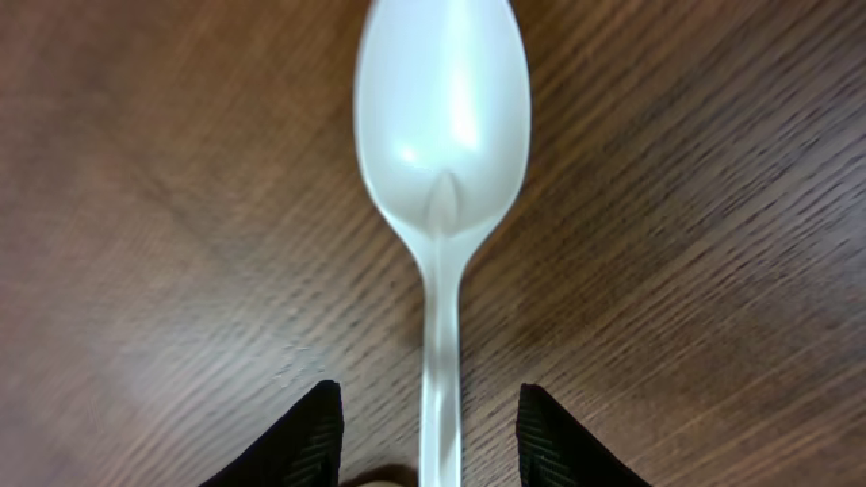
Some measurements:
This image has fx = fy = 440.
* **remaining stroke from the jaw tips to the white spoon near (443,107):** 0.027m
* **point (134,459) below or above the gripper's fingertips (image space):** below
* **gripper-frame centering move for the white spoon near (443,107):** right by 0.003m and up by 0.058m
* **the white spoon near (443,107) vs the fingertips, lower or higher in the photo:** higher
